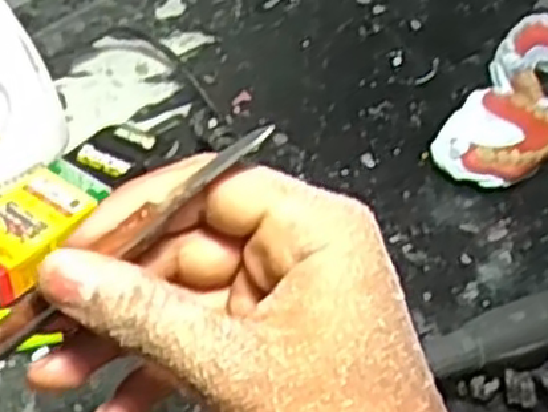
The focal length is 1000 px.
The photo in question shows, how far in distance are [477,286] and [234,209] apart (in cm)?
22.5

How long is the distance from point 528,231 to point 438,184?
54 mm

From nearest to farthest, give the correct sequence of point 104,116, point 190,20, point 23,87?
point 23,87
point 104,116
point 190,20

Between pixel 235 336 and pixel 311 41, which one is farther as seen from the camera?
pixel 311 41

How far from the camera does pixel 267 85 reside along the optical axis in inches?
23.20

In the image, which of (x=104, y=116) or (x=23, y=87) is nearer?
(x=23, y=87)

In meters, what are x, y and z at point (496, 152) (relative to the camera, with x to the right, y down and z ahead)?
(0.115, -0.028, 0.523)

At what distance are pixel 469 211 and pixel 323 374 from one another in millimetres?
270

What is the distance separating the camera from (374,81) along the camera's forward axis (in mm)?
597

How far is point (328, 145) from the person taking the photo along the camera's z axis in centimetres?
55.6

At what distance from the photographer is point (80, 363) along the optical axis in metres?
0.311

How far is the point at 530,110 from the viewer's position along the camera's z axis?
0.546 m

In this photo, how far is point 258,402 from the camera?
27.4cm

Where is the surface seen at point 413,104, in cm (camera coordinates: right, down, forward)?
(8.1, -5.9, 58.3)

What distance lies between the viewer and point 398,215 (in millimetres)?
524

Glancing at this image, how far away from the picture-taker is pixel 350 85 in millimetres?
591

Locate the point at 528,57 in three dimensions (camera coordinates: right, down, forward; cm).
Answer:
(14.9, -8.6, 59.2)

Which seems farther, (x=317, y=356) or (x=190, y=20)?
(x=190, y=20)

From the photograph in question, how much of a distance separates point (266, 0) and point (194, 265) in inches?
14.42

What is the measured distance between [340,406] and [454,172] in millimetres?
272

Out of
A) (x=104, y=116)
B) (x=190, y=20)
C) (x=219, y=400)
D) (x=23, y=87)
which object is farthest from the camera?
(x=190, y=20)

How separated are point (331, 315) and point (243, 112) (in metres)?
0.300

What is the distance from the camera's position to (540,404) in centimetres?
44.6
